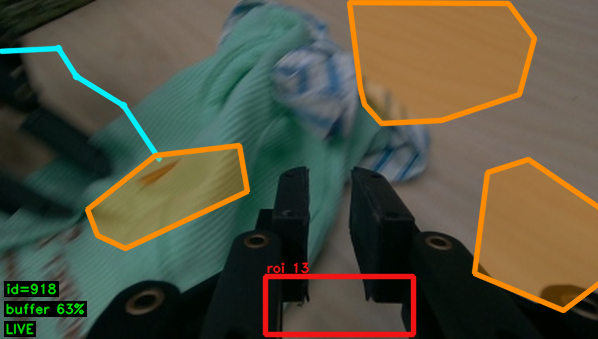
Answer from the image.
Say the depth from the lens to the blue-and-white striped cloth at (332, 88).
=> Its depth is about 12.0 centimeters.
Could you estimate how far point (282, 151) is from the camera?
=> Depth: 13.5 centimeters.
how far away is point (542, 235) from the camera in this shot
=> 12.8 centimeters.
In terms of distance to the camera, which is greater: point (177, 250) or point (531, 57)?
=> Point (531, 57) is the more distant one.
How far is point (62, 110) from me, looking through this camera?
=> 20.2 centimeters, roughly.
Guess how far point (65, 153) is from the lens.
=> Roughly 15.4 centimeters.
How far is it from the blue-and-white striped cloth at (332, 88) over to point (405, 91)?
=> Estimated: 7.5 centimeters.
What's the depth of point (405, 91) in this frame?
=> Around 17.6 centimeters.
